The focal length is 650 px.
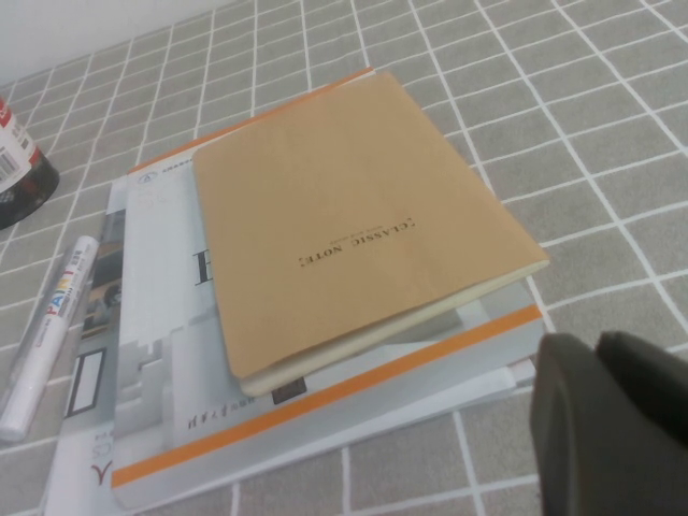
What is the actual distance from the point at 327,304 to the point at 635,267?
0.140 metres

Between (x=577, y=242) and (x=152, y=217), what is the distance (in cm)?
26.0

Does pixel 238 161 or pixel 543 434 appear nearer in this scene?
pixel 543 434

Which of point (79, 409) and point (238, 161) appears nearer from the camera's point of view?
point (79, 409)

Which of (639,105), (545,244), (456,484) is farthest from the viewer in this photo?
(639,105)

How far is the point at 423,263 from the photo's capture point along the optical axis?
29.3 centimetres

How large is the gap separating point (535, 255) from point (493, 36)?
10.58 inches

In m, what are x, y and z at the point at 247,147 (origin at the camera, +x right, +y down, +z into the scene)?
(-0.058, -0.078, 0.431)

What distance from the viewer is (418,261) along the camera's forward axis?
29.4cm

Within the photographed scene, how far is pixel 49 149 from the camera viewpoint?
599mm

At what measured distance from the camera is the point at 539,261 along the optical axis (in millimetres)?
274

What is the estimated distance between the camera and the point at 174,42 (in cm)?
69.3

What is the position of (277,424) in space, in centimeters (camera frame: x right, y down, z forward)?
(-2.4, 6.7, 27.4)

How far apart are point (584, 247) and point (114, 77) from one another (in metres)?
0.534

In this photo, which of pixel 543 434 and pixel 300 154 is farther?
pixel 300 154

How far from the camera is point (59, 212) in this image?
0.511 meters

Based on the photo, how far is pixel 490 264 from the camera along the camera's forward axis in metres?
0.278

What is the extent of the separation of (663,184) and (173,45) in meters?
0.527

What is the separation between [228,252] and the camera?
0.352 m

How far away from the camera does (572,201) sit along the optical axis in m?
0.337

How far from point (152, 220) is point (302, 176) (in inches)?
4.22

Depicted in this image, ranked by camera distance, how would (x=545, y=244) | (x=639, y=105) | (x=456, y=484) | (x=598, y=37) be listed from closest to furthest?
(x=456, y=484) < (x=545, y=244) < (x=639, y=105) < (x=598, y=37)

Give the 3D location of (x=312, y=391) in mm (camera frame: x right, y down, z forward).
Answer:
(-10, 54, 276)
